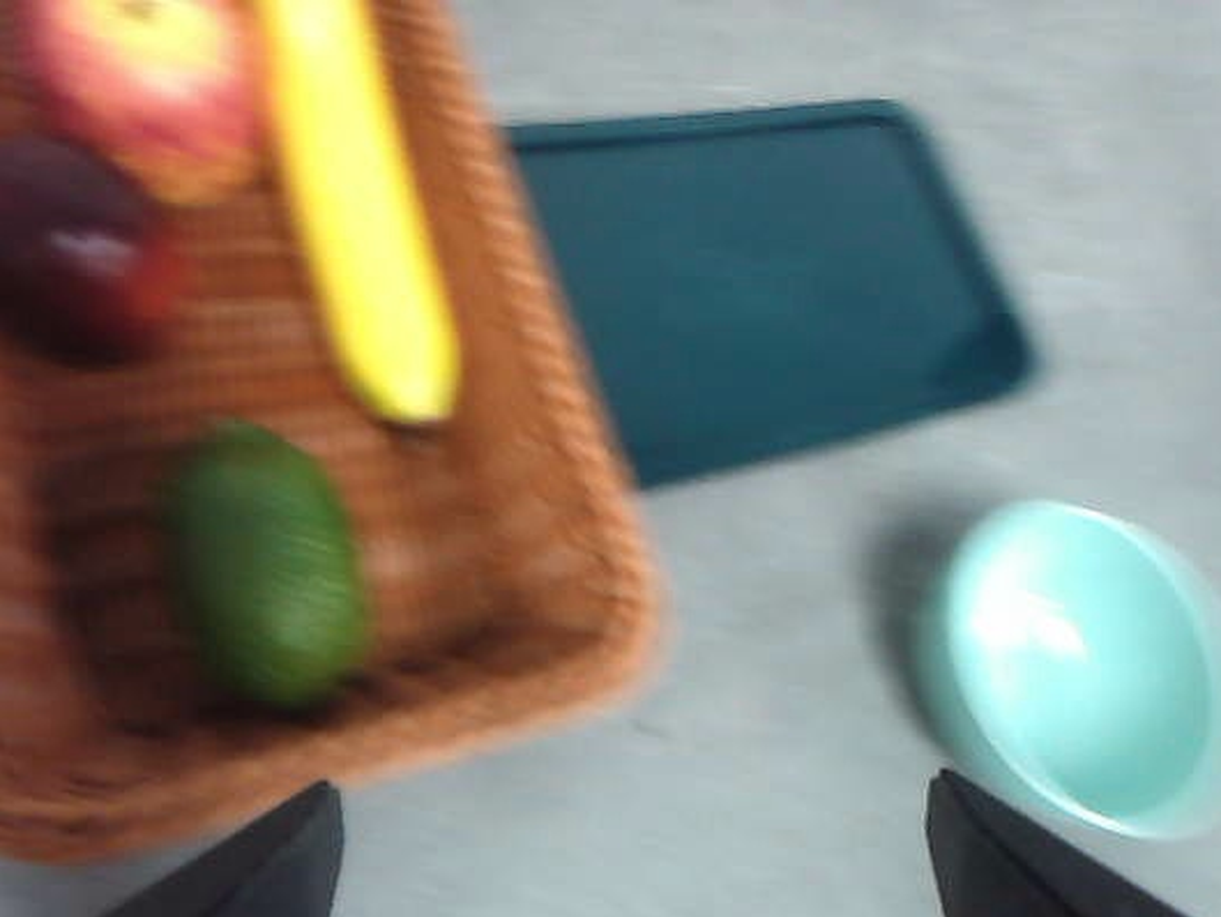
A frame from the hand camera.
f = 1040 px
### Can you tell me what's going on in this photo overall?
A brown woven basket on the left holds a long yellow item, a green avocado-like fruit, a dark reddish-purple fruit and a red and yellow one. Next to it on a pale grey surface are a flat dark teal tray and an empty bowl. The picture is blurry, and two dark gripper fingers poke in at the bottom.

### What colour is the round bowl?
The bowl is a pale mint or aqua colour.

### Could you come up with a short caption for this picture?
Fruit basket beside a tray and bowl

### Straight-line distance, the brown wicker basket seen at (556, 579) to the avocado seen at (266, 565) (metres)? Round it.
0.09 meters

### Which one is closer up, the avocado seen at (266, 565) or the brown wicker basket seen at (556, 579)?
The avocado

